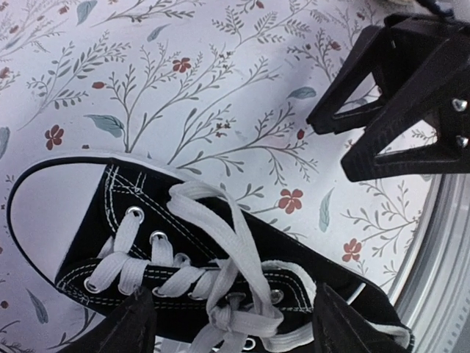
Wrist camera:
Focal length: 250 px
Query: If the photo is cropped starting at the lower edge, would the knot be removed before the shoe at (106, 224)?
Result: yes
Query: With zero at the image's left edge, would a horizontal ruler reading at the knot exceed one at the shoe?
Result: yes
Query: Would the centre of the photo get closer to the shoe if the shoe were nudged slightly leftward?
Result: no
